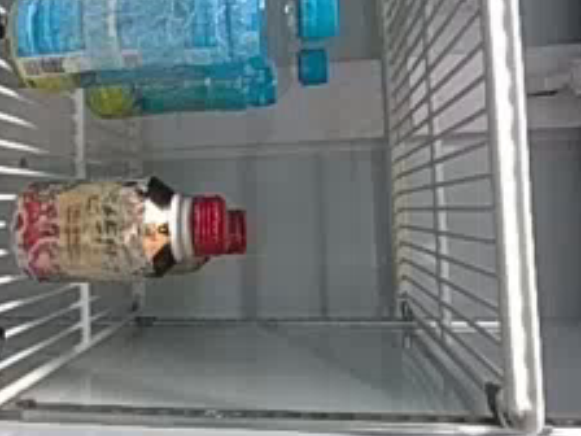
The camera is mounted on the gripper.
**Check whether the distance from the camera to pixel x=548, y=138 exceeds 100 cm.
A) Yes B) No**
B

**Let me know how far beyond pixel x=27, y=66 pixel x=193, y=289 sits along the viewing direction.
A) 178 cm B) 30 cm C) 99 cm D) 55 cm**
B

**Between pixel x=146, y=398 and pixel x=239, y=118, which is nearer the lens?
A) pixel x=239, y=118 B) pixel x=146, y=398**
B

